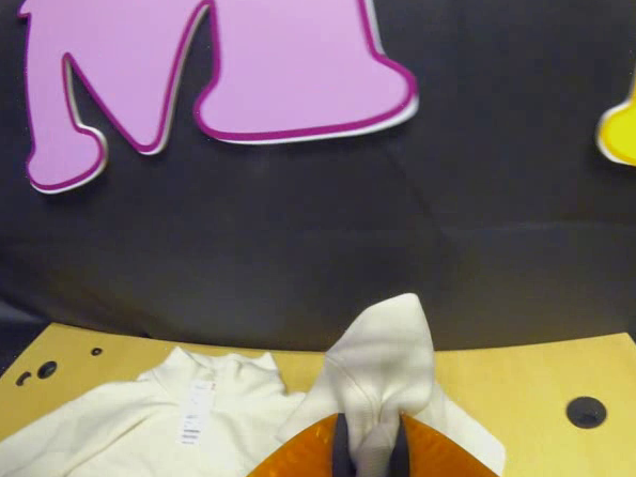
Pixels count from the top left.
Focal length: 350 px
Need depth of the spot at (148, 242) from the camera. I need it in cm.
32.4 cm.
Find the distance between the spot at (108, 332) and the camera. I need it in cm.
53.0 cm.
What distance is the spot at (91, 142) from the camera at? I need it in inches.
9.4 in.
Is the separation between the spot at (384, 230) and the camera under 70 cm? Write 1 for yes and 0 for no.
1
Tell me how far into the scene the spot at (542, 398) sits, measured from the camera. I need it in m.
0.295 m.
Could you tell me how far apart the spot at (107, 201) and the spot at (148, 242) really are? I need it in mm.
65 mm.
